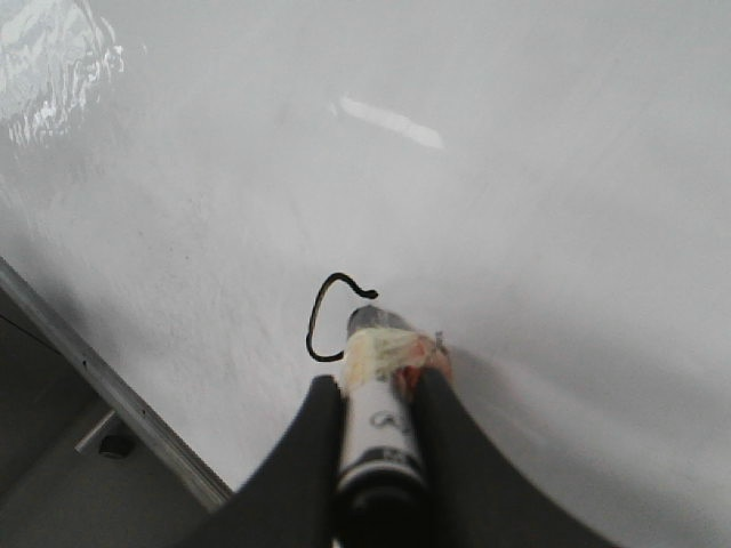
Query: What's the camera depth reading for the spot at pixel (540, 416) (cm)? A rough figure will do.
Result: 18cm
Query: Of the two, the spot at pixel (118, 247) and the spot at pixel (396, 249), which is closest to the camera?
Result: the spot at pixel (396, 249)
Query: Next: the spot at pixel (32, 86) or the spot at pixel (361, 202), which is closer to the camera?
Result: the spot at pixel (361, 202)
Query: The spot at pixel (396, 249) to the spot at pixel (540, 416), how far (cm)? A rough figure will do.
Result: 7cm
Query: How much distance separates the camera from the spot at pixel (641, 64) (cm)? A rough figure will do.
Result: 15cm
Query: What's the camera depth reading for the spot at pixel (86, 41) (cm)? A rough figure will do.
Result: 31cm
Query: Work out how far the spot at pixel (361, 202) is from the spot at pixel (641, 64). I need it in cm. A rough figure will do.
Result: 10cm
